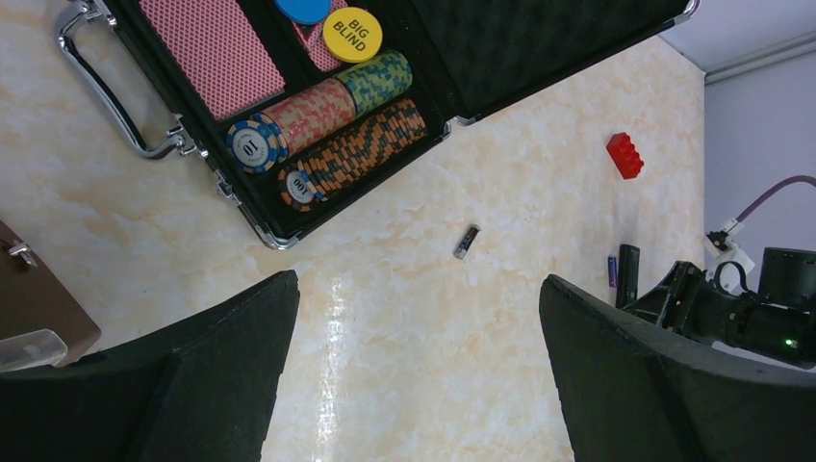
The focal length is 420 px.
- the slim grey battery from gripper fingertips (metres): 0.30
